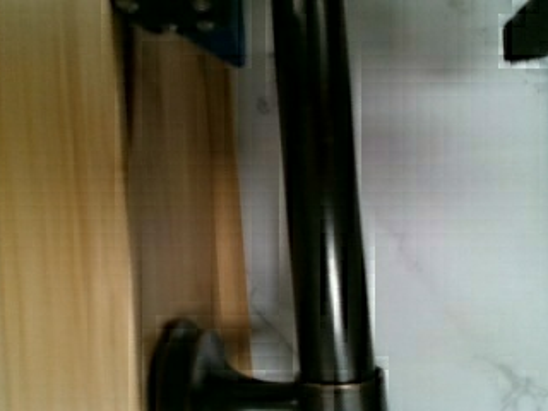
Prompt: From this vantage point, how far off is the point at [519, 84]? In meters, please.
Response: 0.224 meters

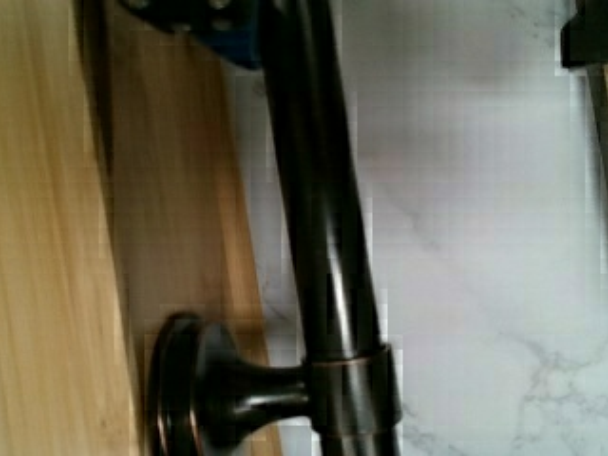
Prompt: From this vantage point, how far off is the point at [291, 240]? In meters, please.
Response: 0.162 meters

